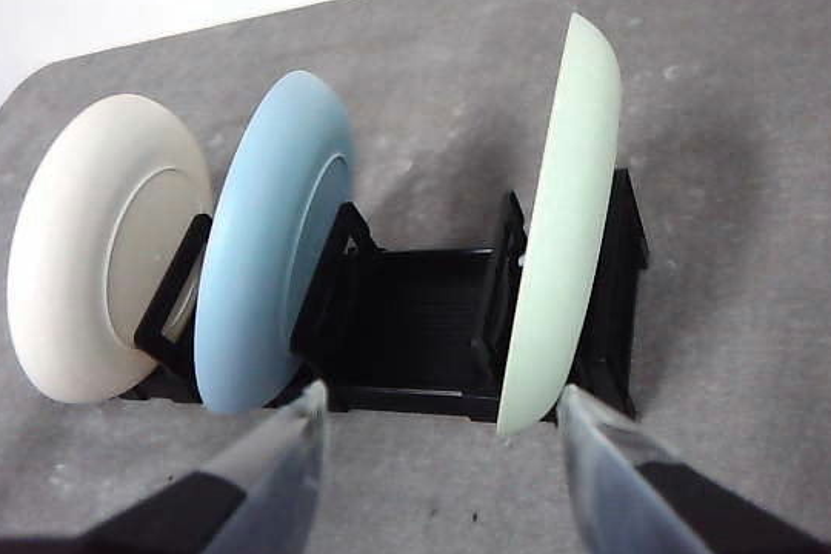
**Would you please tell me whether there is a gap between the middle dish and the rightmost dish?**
Yes, there is.

**How far must the end effector move forward until its tips are level with the rack @ x=420, y=323?**
roughly 29.5 cm

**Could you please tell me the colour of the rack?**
The rack is black.

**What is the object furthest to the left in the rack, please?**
A plate or shallow dish.

**Figure out whether the rack @ x=420, y=323 lies left or right of the hand.**
left

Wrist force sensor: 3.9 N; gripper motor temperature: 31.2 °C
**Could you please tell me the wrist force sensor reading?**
3.9 N

